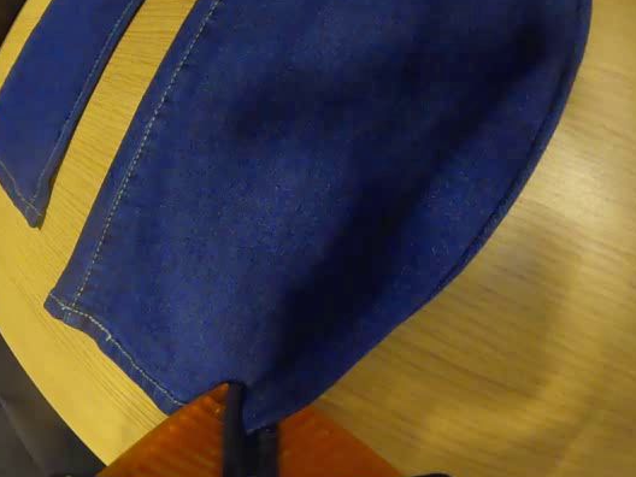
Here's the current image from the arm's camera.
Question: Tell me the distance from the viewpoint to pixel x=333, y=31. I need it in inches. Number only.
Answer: 5.2

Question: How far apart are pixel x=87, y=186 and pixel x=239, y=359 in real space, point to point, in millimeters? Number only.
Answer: 150

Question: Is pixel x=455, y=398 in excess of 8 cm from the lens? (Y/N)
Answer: Y

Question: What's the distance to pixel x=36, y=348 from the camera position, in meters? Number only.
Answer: 0.223

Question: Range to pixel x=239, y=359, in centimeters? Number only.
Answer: 14.3

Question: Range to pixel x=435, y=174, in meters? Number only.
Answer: 0.120

